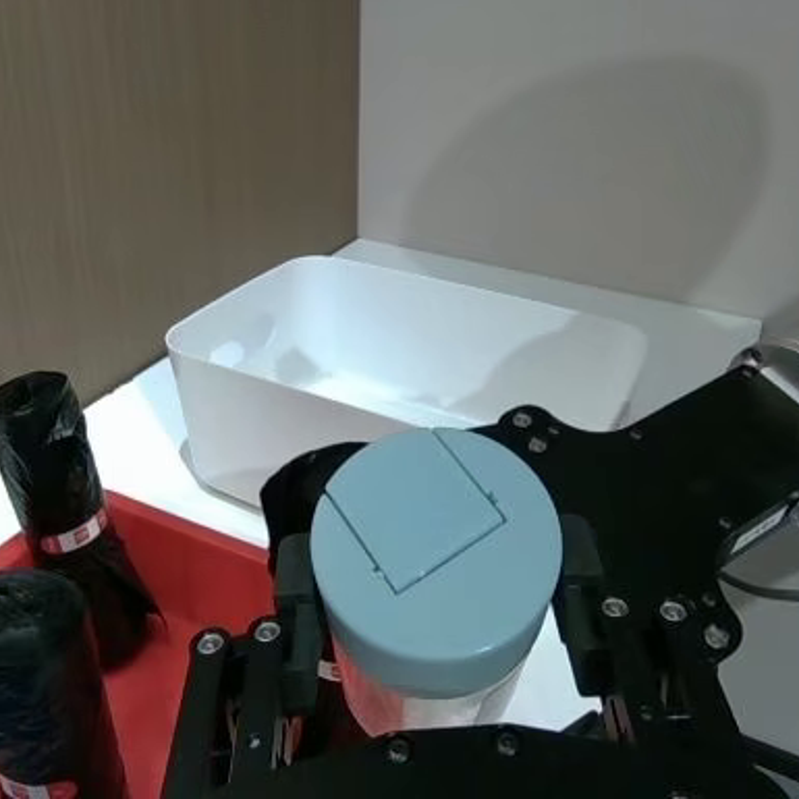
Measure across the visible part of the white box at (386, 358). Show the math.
Actual size ≈ 30.4 cm
Edge pixels: (182, 403), (588, 314)
Size in pixels = √((588 - 182)² + (403 - 314)²) = 416 px
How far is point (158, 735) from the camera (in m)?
0.402
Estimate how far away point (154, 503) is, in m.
0.572
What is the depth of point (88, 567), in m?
0.404
